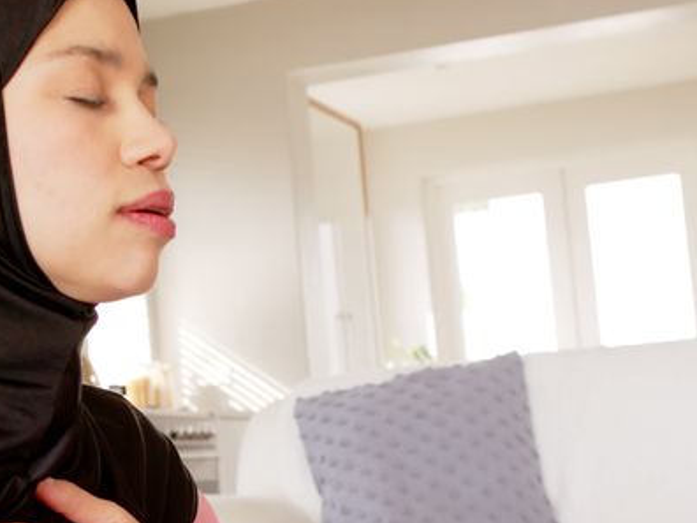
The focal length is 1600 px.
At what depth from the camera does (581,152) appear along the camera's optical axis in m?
11.3

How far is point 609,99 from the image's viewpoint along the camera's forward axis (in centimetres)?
1124

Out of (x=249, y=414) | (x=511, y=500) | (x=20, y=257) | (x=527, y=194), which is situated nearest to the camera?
(x=20, y=257)

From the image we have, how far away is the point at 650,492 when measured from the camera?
3581 mm

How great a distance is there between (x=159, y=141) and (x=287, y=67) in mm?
7319

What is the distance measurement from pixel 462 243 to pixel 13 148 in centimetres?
1085

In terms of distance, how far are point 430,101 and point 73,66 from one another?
10.1 metres

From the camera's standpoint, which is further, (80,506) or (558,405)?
(558,405)

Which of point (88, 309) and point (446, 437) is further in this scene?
point (446, 437)

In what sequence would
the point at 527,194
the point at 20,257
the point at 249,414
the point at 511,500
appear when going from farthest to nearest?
the point at 527,194 → the point at 249,414 → the point at 511,500 → the point at 20,257

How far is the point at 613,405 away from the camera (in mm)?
3681

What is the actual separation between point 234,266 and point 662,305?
4157 millimetres

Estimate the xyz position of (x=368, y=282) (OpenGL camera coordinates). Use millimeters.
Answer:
(133, -146, -11021)

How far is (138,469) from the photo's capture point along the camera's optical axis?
921mm

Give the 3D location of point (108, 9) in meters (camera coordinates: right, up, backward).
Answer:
(-0.12, 0.13, -0.81)

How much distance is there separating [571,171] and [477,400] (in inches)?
310

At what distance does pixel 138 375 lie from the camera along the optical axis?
7.53 metres

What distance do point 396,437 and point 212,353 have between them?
4465mm

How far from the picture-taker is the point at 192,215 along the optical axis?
8075mm

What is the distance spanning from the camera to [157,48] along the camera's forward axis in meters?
8.28

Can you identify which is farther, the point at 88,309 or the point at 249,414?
the point at 249,414

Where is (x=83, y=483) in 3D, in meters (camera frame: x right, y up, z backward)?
(-0.14, -0.12, -0.85)

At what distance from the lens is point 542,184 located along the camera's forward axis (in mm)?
11430
